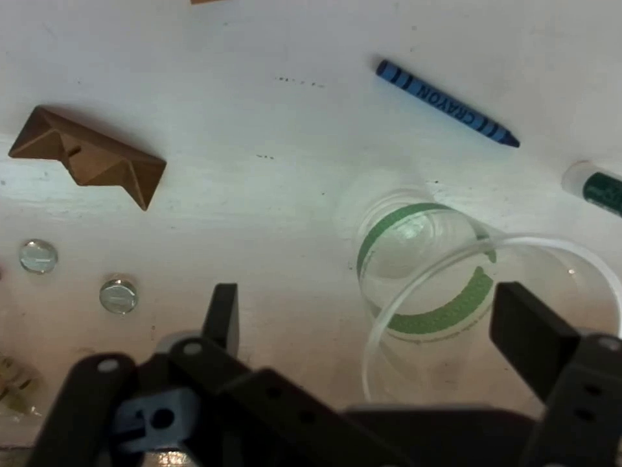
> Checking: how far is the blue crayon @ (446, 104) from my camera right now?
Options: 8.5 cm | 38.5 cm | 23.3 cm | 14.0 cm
23.3 cm
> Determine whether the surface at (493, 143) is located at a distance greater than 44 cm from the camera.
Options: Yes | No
No
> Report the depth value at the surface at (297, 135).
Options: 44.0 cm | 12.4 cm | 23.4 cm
23.4 cm
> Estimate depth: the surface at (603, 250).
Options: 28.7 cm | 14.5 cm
28.7 cm
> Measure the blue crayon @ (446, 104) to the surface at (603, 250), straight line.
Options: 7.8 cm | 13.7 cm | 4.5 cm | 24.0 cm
13.7 cm
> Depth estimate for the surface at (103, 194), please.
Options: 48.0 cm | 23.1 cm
23.1 cm
